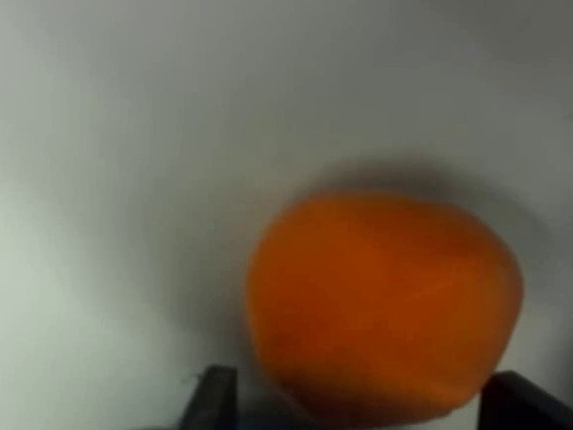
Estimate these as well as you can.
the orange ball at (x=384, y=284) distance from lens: 0.15 m
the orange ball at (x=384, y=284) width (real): 0.06 m
